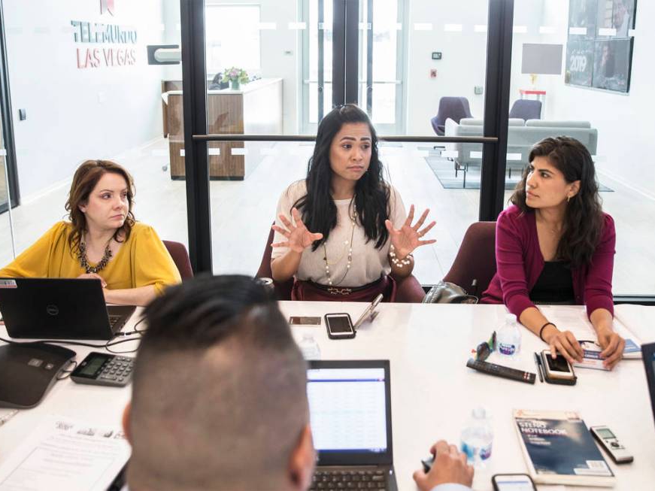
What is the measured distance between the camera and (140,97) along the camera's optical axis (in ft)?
13.3

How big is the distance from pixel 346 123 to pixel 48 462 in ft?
5.81

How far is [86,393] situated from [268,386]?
1.23 m

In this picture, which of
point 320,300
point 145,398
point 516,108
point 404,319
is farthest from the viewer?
point 516,108

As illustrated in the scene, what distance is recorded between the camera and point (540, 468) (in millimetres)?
1411

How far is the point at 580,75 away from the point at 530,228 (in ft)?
5.43

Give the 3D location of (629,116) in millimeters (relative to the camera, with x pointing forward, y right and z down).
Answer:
(3861, 1725, -734)

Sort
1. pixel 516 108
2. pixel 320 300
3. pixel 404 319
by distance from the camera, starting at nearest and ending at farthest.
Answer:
pixel 404 319 → pixel 320 300 → pixel 516 108

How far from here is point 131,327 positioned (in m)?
2.15

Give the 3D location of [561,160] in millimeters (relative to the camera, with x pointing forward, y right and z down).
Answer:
(2431, 840, -305)

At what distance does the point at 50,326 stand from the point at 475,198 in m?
2.57

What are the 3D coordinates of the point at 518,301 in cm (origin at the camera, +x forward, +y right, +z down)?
(229, 65, 19)

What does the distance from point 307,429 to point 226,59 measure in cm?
340

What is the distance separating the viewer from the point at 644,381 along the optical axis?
1832mm

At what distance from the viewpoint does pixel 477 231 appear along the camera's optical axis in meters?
2.80

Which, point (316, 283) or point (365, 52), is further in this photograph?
point (365, 52)

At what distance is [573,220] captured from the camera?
7.90 ft

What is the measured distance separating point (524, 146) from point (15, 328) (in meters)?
2.82

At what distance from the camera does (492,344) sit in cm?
198

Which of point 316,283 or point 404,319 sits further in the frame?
point 316,283

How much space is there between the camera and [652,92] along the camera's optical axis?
3880mm

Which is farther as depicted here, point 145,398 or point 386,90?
point 386,90

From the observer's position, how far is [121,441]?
4.90ft
